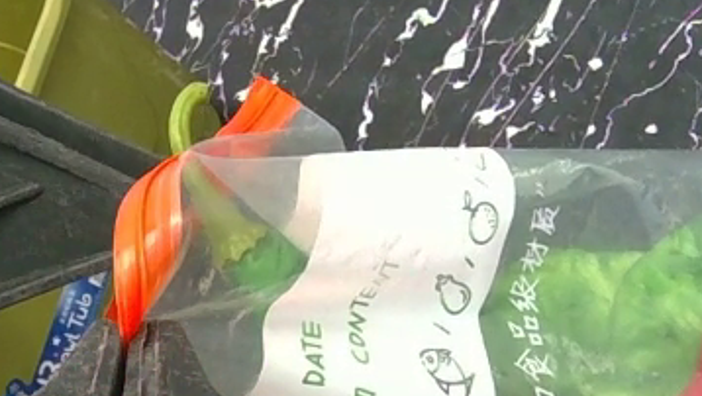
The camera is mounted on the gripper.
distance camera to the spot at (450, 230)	18 cm
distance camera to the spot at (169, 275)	13 cm
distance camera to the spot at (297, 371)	16 cm
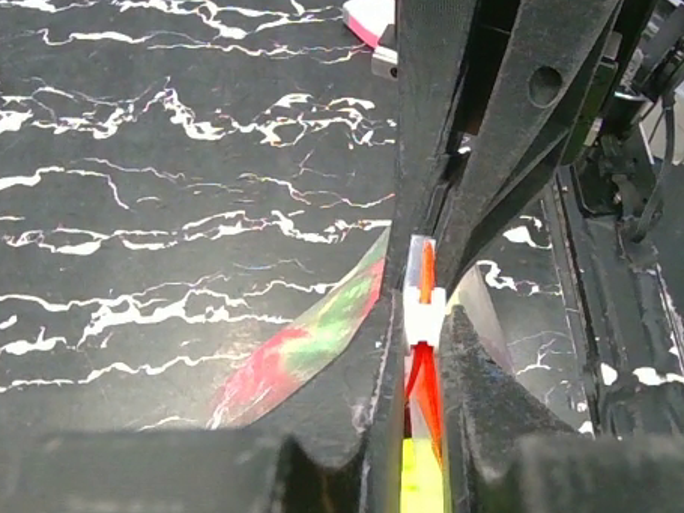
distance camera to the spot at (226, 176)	50 cm
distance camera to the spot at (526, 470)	3 cm
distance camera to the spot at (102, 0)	58 cm
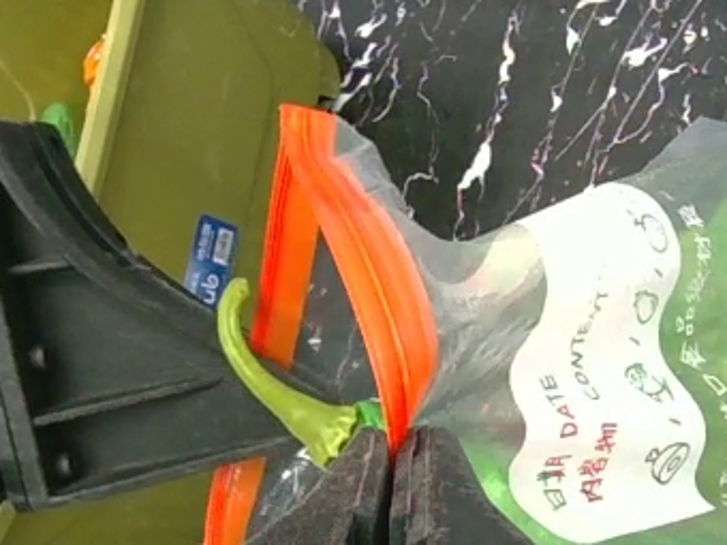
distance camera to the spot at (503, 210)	48 cm
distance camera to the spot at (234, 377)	25 cm
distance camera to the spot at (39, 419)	24 cm
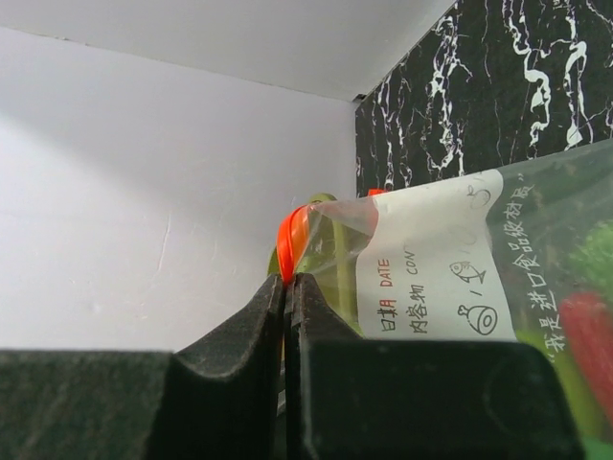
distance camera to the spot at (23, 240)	60 cm
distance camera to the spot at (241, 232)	71 cm
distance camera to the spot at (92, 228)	63 cm
